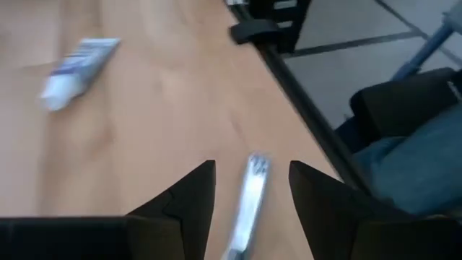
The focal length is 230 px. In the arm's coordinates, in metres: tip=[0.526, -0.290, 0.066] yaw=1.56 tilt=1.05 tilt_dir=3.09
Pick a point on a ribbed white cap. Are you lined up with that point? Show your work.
Ribbed white cap: pixel (65, 87)
Spot straight below the gripper: (243, 215)
Gap right in the image ~ -0.146 m
Gap up in the image ~ 0.095 m
Image right, in the arm's axes = (cos(yaw), sin(yaw)) = (cos(1.56), sin(1.56)) = (0.011, 1.000)
Image up, in the arm's axes = (-sin(yaw), cos(yaw)) = (-1.000, 0.011)
Move = gap right * image right + gap up * image up = -0.146 * (0.011, 1.000) + 0.095 * (-1.000, 0.011) = (-0.097, -0.145) m
Goal = tip + move = (0.526, -0.290) + (-0.097, -0.145) = (0.429, -0.435) m
Distance to move = sqrt((-0.097)**2 + (-0.145)**2) = 0.174 m
Lined up (within 0.02 m)? 0.174 >= 0.02, so no
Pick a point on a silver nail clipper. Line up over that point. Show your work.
Silver nail clipper: pixel (255, 177)
Spot straight below the gripper: (243, 215)
Gap right in the image ~ 0.010 m
Gap up in the image ~ 0.027 m
Image right, in the arm's axes = (cos(yaw), sin(yaw)) = (cos(1.56), sin(1.56)) = (0.011, 1.000)
Image up, in the arm's axes = (-sin(yaw), cos(yaw)) = (-1.000, 0.011)
Move = gap right * image right + gap up * image up = 0.010 * (0.011, 1.000) + 0.027 * (-1.000, 0.011) = (-0.027, 0.010) m
Goal = tip + move = (0.526, -0.290) + (-0.027, 0.010) = (0.499, -0.280) m
Distance to move = sqrt((-0.027)**2 + 0.010**2) = 0.029 m
Lined up already (within 0.02 m)? 0.029 >= 0.02, so no
